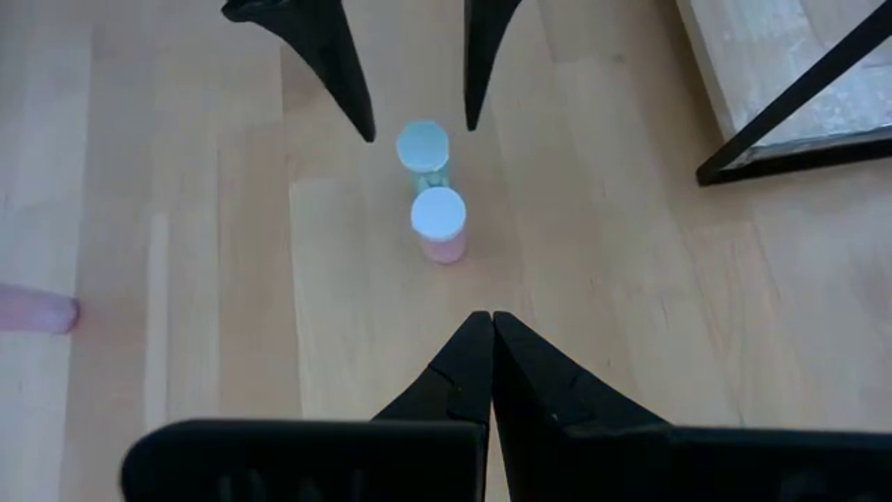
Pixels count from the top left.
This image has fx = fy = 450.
Question: If image x increased to the left instead, would the x of the white cap seen at (438, 207) minus the x of the pink bottle seen at (35, 311) be negative or positive?
A) negative
B) positive
Answer: A

Question: Would a small move of the gripper to the camera's left take it farther from the pink bottle seen at (35, 311)?
A) yes
B) no
Answer: B

Question: With pixel rows counted downward from the top edge, which has the smaller row number, the white cap seen at (438, 207) or the pink bottle seen at (35, 311)?
A) the pink bottle
B) the white cap
Answer: B

